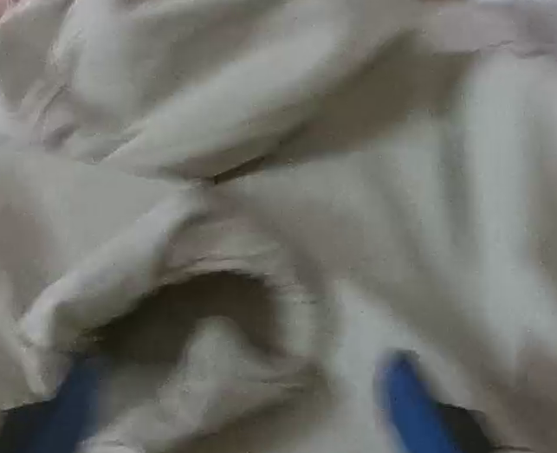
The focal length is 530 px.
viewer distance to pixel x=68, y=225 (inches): 9
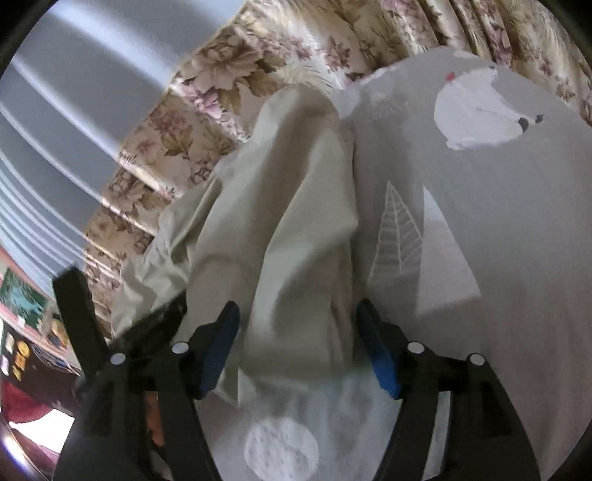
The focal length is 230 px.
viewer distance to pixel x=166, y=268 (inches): 10
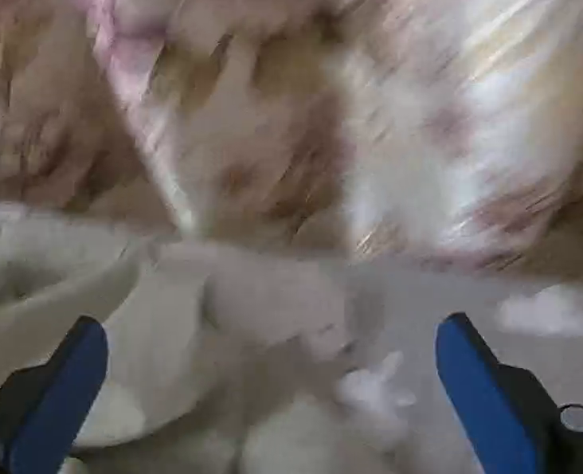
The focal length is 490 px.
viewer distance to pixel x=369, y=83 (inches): 13
